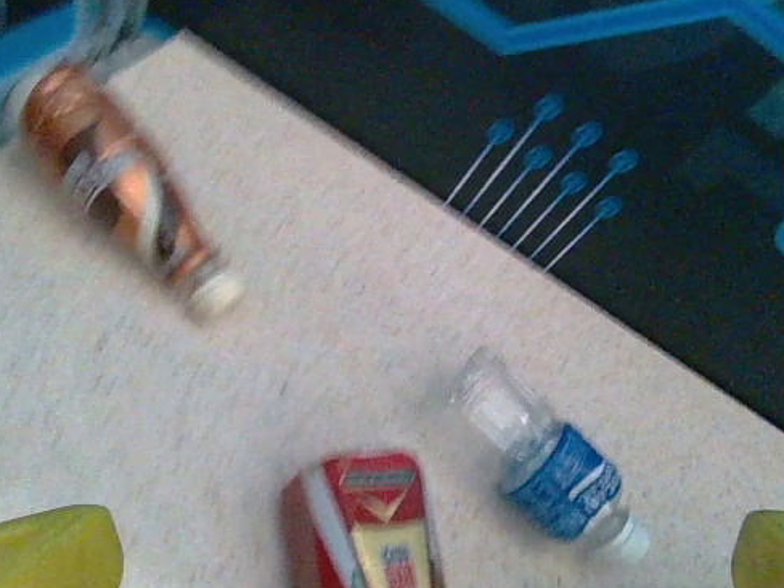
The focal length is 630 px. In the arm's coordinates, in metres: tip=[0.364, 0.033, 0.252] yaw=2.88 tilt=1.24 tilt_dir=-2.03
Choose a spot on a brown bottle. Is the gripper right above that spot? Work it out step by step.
Brown bottle: at (106, 166)
Spot straight below the gripper: below the picture
Offset right in the picture: about -0.100 m
Offset up in the picture: about 0.245 m
Picture right, in the arm's axes = (cos(yaw), sin(yaw)) = (cos(2.88), sin(2.88)) = (-0.966, 0.259)
Picture up, in the arm's axes = (-sin(yaw), cos(yaw)) = (-0.259, -0.966)
Move = offset right * picture right + offset up * picture up = -0.100 * (-0.966, 0.259) + 0.245 * (-0.259, -0.966) = (0.033, -0.263) m
New position = tip + move = (0.364, 0.033) + (0.033, -0.263) = (0.397, -0.230) m
Distance to move = sqrt(0.033^2 + (-0.263)^2) = 0.265 m
Lined up (within 0.02 m)? 0.265 >= 0.02, so no
